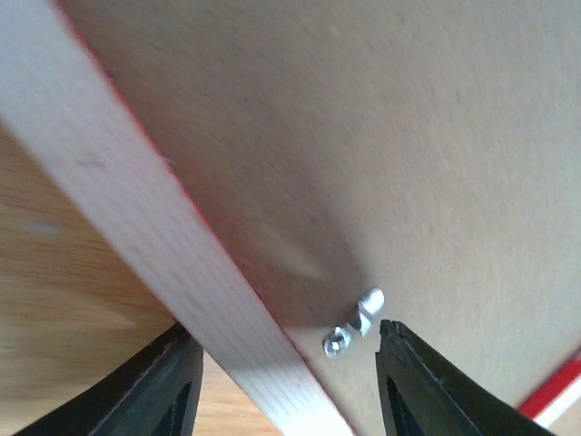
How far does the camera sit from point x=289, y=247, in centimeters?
9.7 cm
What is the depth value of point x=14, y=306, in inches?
3.0 in
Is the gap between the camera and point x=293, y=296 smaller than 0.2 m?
yes
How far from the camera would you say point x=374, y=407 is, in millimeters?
137 mm
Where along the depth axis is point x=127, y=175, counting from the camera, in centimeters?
6.6 cm
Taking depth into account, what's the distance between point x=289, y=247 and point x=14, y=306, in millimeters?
64 mm
